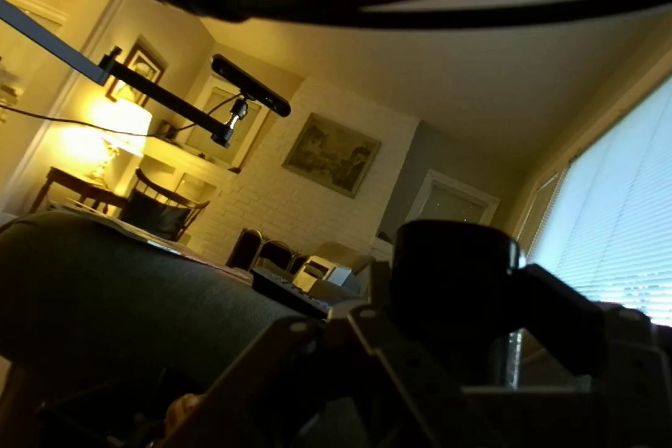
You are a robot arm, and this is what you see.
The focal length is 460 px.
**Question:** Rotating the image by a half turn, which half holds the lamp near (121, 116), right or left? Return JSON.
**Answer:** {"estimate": "right"}

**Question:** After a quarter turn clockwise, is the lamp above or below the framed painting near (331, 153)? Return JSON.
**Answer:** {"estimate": "above"}

